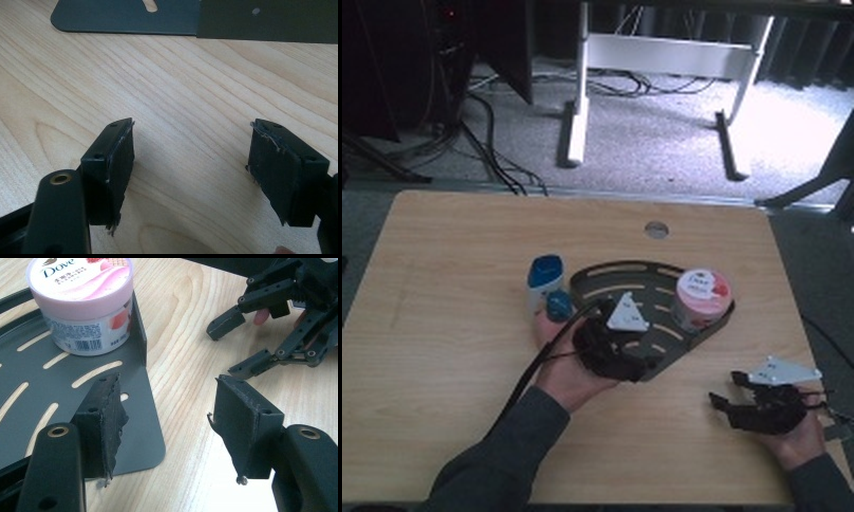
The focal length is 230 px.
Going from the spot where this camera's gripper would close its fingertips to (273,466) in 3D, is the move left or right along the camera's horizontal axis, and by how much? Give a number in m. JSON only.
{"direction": "right", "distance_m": 0.035}

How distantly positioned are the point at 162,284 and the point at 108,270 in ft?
0.423

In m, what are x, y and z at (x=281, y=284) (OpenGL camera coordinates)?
(0.105, 0.094, -0.225)

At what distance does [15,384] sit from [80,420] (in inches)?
7.14

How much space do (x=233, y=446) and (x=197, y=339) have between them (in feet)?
0.632

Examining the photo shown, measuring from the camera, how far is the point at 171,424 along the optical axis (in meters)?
0.205

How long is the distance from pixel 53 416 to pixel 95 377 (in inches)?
2.13

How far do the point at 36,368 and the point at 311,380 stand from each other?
286 millimetres

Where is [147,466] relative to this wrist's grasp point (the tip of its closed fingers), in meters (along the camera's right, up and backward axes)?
(-0.017, -0.058, -0.067)

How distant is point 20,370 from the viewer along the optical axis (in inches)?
8.52

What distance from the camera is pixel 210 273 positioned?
351 millimetres

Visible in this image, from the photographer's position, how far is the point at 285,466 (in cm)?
7.2

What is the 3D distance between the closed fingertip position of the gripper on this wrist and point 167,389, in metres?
0.112

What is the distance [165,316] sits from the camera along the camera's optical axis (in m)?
0.285

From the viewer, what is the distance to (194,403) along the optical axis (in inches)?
8.68

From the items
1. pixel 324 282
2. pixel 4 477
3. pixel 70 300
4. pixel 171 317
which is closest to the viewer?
pixel 4 477

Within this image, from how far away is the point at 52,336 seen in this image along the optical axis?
0.227m

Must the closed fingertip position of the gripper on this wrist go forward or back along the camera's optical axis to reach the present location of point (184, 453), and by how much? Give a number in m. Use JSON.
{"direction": "forward", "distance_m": 0.080}

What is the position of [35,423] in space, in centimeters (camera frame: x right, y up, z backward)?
(-11.7, -3.4, -19.0)

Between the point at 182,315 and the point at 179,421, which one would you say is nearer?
the point at 179,421

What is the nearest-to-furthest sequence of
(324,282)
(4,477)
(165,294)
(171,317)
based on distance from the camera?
(4,477) → (324,282) → (171,317) → (165,294)

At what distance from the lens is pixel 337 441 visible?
218 millimetres

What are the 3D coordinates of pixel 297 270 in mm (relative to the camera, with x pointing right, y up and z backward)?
(114, 103, -215)

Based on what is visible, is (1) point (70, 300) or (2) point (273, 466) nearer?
(2) point (273, 466)

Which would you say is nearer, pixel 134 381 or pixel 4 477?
pixel 4 477

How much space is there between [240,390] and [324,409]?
190 millimetres

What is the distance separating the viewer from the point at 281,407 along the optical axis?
0.756ft
